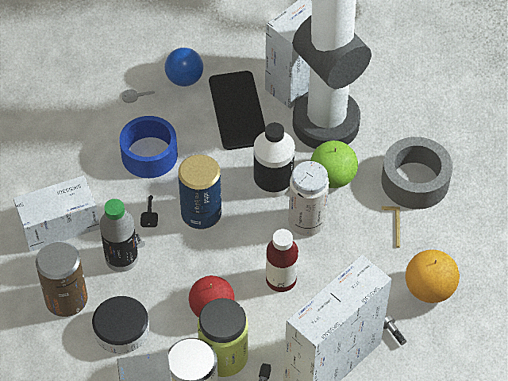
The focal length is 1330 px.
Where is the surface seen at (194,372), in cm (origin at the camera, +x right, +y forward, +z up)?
(-8.5, 187.5, -25.7)

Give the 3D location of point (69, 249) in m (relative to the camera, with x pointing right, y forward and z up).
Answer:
(-0.275, 1.977, -0.088)

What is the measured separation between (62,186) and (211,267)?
0.883 feet

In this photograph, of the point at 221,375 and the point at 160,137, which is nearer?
the point at 221,375

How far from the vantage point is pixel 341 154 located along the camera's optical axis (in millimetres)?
2141

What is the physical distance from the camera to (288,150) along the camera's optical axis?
6.898 feet

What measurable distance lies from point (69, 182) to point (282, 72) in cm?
40.5

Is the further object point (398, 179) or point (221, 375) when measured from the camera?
point (398, 179)

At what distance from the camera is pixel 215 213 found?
212.0 cm

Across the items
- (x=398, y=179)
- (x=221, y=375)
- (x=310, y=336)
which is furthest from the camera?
(x=398, y=179)

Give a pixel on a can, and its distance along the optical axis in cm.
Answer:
(61, 279), 195.4 cm

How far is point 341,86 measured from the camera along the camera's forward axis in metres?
2.11

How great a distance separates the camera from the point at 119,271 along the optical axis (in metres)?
2.10

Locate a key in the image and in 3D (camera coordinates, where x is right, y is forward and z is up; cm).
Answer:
(149, 216), at (-16.9, 215.4, -4.2)

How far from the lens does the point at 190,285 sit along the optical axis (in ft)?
6.84

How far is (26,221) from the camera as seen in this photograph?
2.07m

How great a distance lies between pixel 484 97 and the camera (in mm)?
2300

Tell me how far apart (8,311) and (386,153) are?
0.66 meters

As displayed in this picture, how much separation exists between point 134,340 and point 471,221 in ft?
1.91
